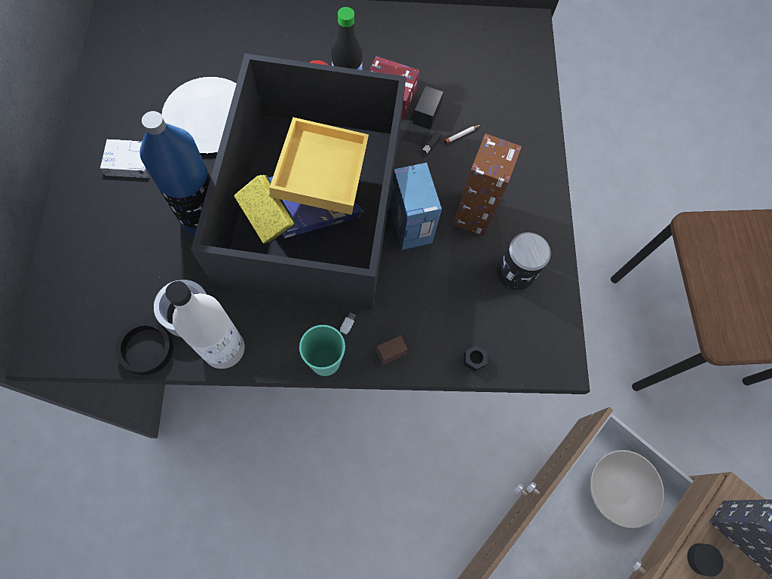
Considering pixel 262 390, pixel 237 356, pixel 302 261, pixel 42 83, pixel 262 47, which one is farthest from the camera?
pixel 262 390

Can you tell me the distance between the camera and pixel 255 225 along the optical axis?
1032 millimetres

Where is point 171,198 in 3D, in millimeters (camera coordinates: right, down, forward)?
(-364, -154, 1021)

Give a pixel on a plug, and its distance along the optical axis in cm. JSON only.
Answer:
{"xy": [431, 142], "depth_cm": 124.4}

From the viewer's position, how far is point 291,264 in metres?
0.97

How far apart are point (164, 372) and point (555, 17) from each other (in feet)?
7.30

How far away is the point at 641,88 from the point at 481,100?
1433 millimetres

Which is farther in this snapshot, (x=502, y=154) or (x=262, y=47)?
(x=262, y=47)

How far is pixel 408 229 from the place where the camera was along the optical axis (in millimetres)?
1088

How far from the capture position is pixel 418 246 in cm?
117.2

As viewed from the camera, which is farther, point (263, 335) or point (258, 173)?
point (258, 173)

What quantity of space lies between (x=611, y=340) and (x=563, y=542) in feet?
2.60

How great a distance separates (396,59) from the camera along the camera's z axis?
4.353ft

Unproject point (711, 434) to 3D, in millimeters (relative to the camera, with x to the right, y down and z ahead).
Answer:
(1051, 469, 1942)

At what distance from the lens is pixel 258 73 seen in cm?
113.5

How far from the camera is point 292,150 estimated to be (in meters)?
1.07

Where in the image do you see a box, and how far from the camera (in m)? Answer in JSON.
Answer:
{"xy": [427, 107], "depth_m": 1.231}

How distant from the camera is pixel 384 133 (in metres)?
1.26

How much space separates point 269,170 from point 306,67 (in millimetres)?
220
